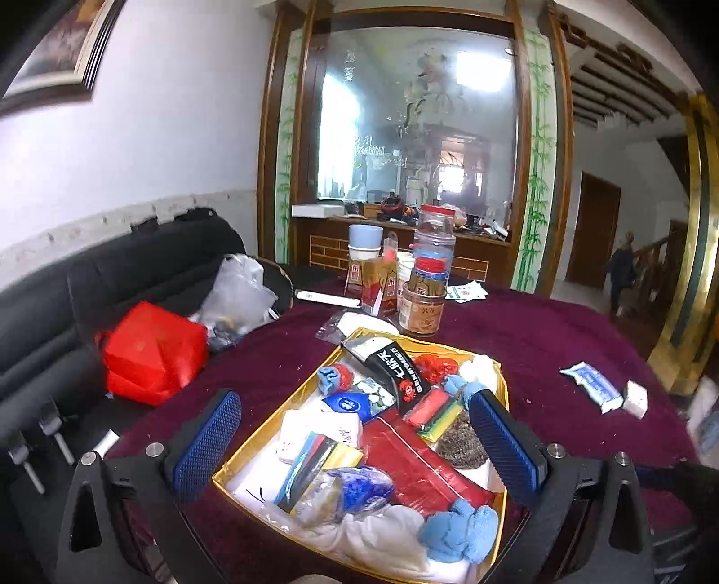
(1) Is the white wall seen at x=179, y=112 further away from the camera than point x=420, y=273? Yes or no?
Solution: yes
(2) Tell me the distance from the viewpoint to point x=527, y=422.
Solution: 30 centimeters
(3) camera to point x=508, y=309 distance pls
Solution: 66 centimeters
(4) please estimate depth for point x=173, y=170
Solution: 110 centimeters
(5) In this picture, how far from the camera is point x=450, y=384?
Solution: 33 centimeters
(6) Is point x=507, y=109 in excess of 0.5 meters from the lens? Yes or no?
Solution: yes
